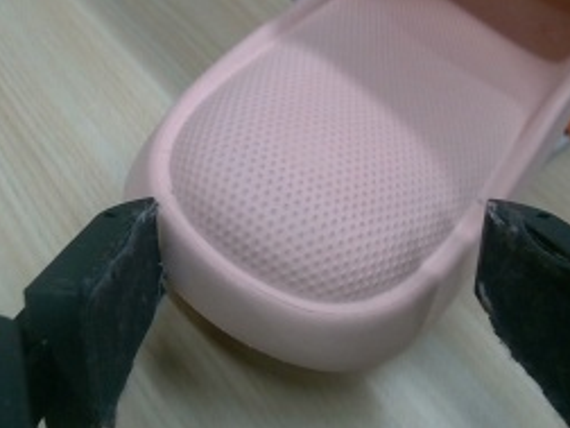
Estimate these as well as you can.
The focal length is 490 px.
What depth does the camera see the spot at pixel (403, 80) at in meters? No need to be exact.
0.14 m
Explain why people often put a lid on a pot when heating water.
A lid traps heat and steam, so the water boils faster and uses less energy.
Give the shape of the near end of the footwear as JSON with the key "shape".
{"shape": "rounded"}
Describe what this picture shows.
A pale pink slipper with a dimpled footbed rests on a light wood-grain surface between the two dark fingers of a gripper.
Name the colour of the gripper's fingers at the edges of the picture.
Black or very dark grey
